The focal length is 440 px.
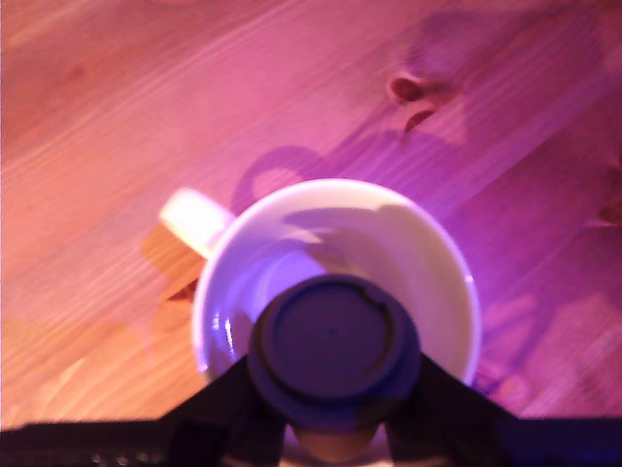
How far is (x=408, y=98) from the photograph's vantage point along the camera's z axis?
0.753 ft

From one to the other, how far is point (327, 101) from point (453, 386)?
0.556 ft

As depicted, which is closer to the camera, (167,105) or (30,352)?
(30,352)

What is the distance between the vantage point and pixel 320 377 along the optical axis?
0.078 metres

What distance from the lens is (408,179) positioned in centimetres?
22.1

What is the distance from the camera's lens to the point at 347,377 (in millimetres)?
79

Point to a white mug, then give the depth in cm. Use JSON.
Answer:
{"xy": [428, 263], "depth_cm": 14.1}

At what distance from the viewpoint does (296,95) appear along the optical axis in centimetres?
22.2

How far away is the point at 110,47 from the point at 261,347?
195 mm

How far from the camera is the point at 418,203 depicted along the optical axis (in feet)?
0.720

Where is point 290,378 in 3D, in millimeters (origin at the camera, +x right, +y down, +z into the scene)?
(-4, 25, 77)

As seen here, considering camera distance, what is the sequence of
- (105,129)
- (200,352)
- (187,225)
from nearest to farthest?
1. (200,352)
2. (187,225)
3. (105,129)

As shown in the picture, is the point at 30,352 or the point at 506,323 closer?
the point at 30,352

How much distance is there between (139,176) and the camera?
8.05 inches

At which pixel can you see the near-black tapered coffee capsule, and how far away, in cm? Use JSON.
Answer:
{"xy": [332, 348], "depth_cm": 8.2}

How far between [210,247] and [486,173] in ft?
0.515

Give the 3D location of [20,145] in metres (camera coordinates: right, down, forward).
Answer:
(-0.133, -0.042, 0.200)

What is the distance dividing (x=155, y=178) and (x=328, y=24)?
0.396 feet

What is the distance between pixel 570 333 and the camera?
0.711 feet
